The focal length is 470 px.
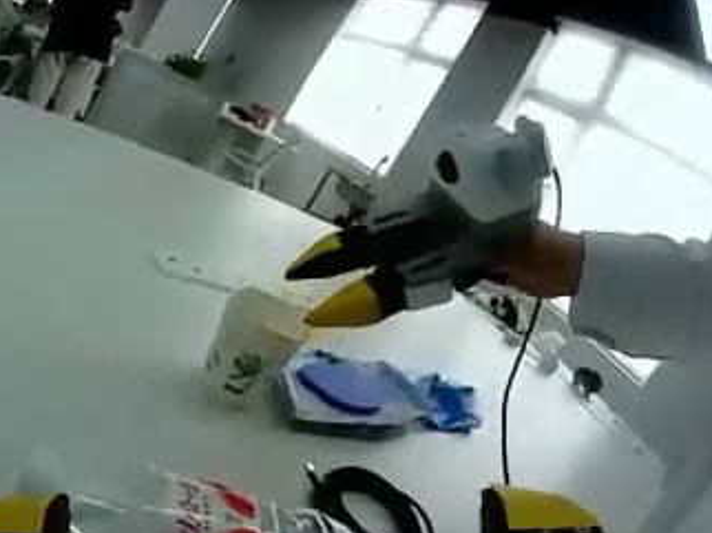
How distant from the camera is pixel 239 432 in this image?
1.091 ft

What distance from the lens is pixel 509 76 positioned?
9.977 feet

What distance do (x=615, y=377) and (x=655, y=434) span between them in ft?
1.279

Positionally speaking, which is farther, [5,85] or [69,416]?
[5,85]

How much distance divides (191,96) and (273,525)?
165.7 cm

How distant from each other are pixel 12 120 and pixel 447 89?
327.1 cm

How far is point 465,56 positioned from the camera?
131.94 inches

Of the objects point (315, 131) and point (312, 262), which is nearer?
point (312, 262)

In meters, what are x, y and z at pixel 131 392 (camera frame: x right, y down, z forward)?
(-0.157, 0.090, 0.295)

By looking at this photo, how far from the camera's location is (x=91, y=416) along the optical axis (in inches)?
9.85

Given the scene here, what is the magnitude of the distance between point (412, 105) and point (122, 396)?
372.3cm

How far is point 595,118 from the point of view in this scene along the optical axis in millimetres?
2589

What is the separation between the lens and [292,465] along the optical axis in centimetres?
33.6

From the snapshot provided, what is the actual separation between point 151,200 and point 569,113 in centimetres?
282.9

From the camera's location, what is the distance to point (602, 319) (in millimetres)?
330

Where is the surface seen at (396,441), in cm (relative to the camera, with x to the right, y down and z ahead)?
(4.7, 18.2, 46.8)

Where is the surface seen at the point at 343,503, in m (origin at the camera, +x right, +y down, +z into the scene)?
(-0.004, 0.182, 0.330)

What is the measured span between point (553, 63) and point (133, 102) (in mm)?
2753

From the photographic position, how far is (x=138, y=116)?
146.9 cm

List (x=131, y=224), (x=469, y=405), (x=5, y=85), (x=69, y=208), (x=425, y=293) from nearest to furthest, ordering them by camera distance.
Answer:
(x=425, y=293), (x=69, y=208), (x=131, y=224), (x=469, y=405), (x=5, y=85)

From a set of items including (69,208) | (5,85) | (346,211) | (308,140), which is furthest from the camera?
(308,140)

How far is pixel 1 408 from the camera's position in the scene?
204 millimetres

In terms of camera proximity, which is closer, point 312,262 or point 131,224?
point 312,262
